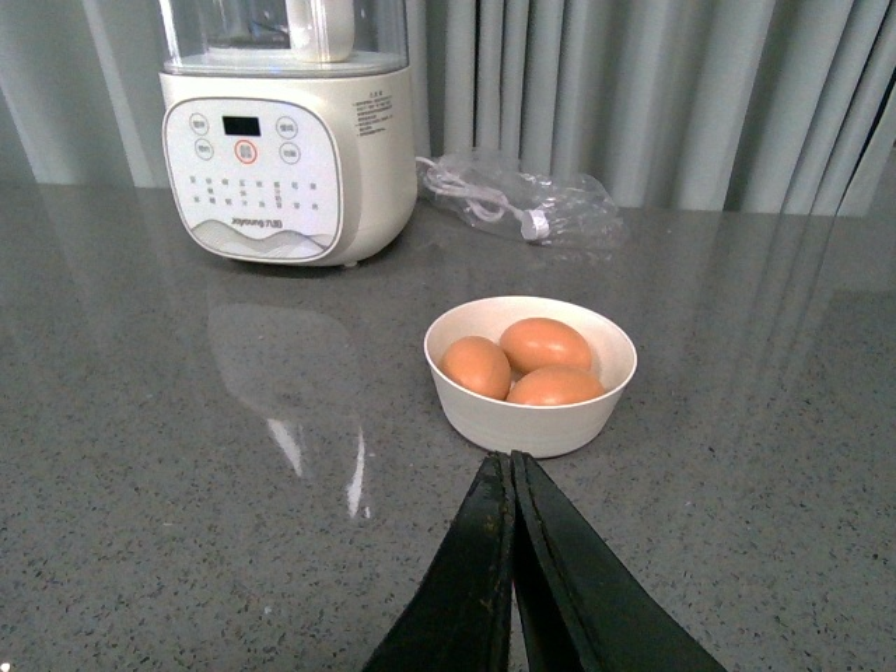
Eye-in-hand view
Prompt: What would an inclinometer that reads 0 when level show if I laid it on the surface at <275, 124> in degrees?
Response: 89°.

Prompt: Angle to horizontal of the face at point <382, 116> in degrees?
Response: 88°.

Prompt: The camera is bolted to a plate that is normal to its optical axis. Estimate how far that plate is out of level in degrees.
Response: 60°.

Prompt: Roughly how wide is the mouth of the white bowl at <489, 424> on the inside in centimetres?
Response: 11.1 cm.

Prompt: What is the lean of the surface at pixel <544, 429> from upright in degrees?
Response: 16°.

